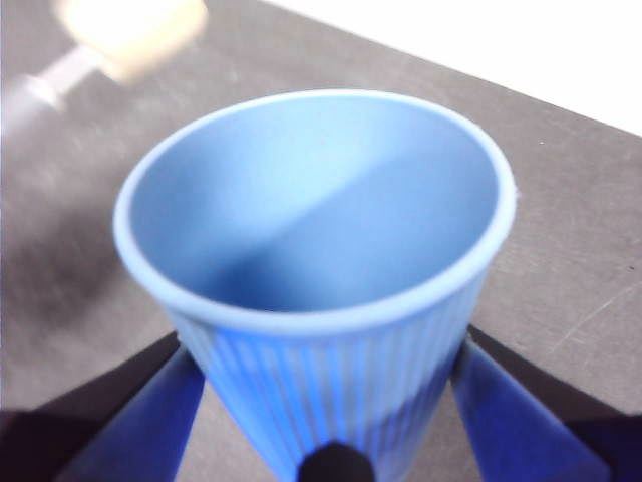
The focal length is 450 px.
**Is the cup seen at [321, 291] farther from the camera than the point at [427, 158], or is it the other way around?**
the cup seen at [321, 291]

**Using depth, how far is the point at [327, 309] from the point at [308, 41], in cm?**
61.3 centimetres

